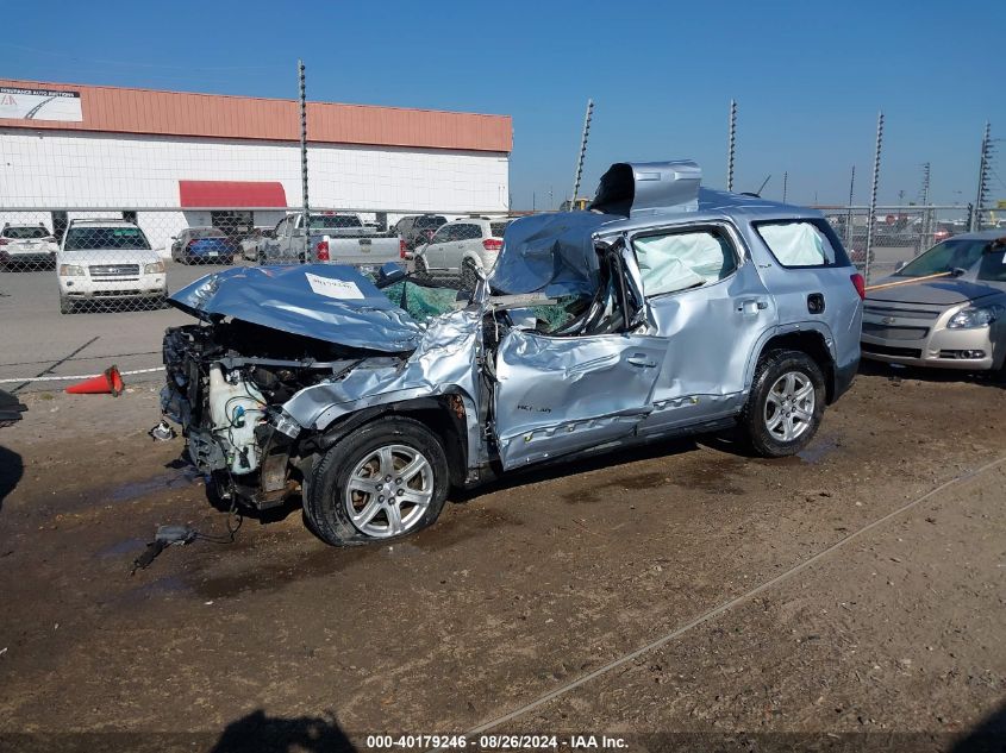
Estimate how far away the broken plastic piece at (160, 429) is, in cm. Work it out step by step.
Edge pixels: (148, 433), (176, 433)
Physical size ≈ 20.4 cm
Apparent size = 176 − 148 = 28 px
Focal length ≈ 810 px
Depth = focal length × physical size ÷ apparent size = 810 × 20.4 ÷ 28 = 590.1 cm
